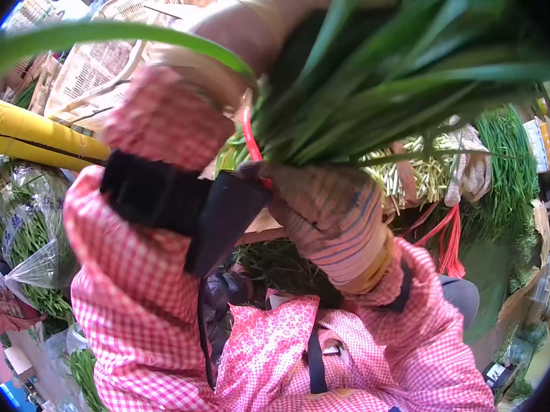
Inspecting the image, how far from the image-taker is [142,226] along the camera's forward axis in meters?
0.096

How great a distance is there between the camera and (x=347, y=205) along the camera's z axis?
115 millimetres

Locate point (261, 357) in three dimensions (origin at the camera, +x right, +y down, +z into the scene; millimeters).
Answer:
(-21, 255, 288)

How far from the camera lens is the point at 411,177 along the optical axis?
328mm

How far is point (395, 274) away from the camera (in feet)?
0.489

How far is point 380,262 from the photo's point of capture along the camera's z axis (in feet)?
0.463

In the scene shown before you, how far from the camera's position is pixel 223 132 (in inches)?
4.31

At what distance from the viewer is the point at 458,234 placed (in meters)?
0.413

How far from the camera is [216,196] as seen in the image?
11.7cm

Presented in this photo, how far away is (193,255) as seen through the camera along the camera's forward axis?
0.392ft
